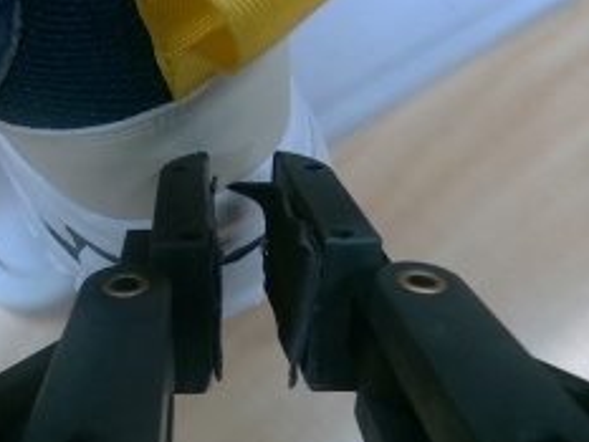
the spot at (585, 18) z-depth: 215 mm
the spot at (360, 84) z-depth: 185 mm
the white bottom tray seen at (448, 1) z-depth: 199 mm
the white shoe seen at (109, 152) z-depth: 98 mm
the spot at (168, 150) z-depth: 102 mm
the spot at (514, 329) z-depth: 172 mm
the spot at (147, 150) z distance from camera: 100 mm
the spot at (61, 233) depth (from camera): 145 mm
